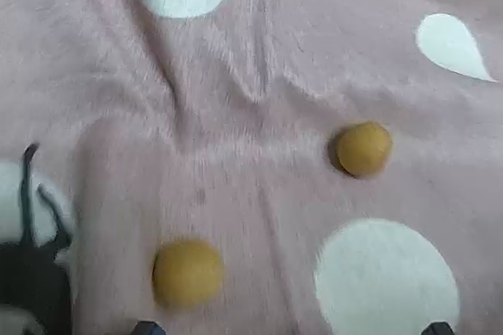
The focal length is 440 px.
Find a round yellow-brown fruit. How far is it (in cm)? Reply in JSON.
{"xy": [189, 267], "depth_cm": 14.9}
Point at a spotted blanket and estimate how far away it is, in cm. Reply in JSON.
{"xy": [54, 16], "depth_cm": 13.5}
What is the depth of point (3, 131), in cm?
13.1
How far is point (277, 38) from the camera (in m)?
0.194
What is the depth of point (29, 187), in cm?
13.9
